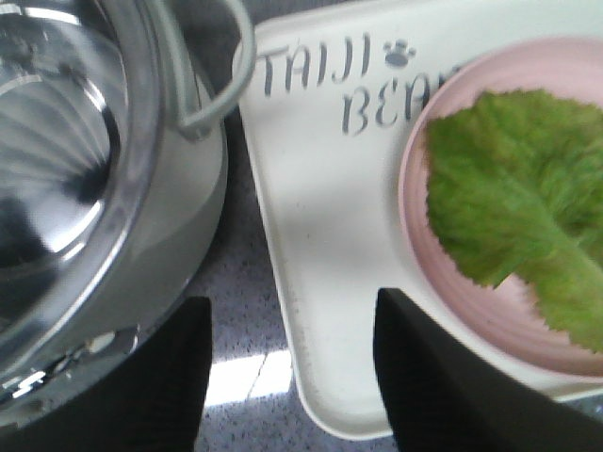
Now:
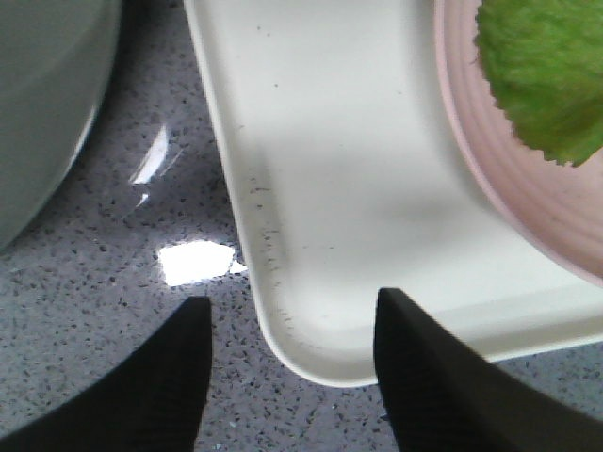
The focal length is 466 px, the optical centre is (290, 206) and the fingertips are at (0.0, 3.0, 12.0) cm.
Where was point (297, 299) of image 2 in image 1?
[323, 376]
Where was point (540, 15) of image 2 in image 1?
[463, 202]
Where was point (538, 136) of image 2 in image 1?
[470, 270]
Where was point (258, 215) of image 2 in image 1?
[297, 316]
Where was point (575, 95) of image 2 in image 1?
[489, 246]
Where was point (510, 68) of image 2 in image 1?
[449, 230]
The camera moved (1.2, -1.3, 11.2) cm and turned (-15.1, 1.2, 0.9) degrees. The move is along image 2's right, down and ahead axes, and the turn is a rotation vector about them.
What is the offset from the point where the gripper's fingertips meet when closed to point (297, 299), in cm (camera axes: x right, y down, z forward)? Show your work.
In image 1: (323, 376)
Lens distortion: small
Corrected for the turn = (323, 376) rotated by (15.1, -1.2, -0.9) degrees = (313, 246)
Shift in y = 246 - 299 = -53 px
Pixels from centre = 246 - 206 = 40 px
Depth = (focal length · move down - pixels from centre · move ahead) / shift = (466 · (-1.3) - 40 · 11.2) / (-53) = (-605.8 - 448) / (-53) = -1053.8 / (-53) = 19.9 cm
Right of the camera = (x - centre x) · depth / focal length = (297 - 290) · 19.9 / 466 = 0.3 cm
Down from the camera = (y - centre y) · depth / focal length = (299 - 206) · 19.9 / 466 = 4.0 cm
Offset = (right, down, depth) - fingertips = (0.3, 4.0, 19.9) - (0.0, 3.0, 12.0) = (0.3, 1.0, 7.9) cm
Is that point where the fingertips would close? no
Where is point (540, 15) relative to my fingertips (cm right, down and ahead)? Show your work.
In image 1: (463, 202)
Lens distortion: small
Corrected for the turn = (463, 202) rotated by (15.1, -1.2, -0.9) degrees = (457, 74)
Shift in x = 457 - 540 = -83 px
Pixels from centre = 457 - 290 = 167 px
Depth = (focal length · move right - pixels from centre · move ahead) / shift = (466 · 1.2 - 167 · 11.2) / (-83) = (559.2 - 1870.4) / (-83) = -1311.2 / (-83) = 15.8 cm
Right of the camera = (x - centre x) · depth / focal length = (540 - 290) · 15.8 / 466 = 8.5 cm
Down from the camera = (y - centre y) · depth / focal length = (15 - 206) · 15.8 / 466 = -6.5 cm
Offset = (right, down, depth) - fingertips = (8.5, -6.5, 15.8) - (0.0, 3.0, 12.0) = (8.5, -9.5, 3.8) cm
Is that point where the fingertips would close? no
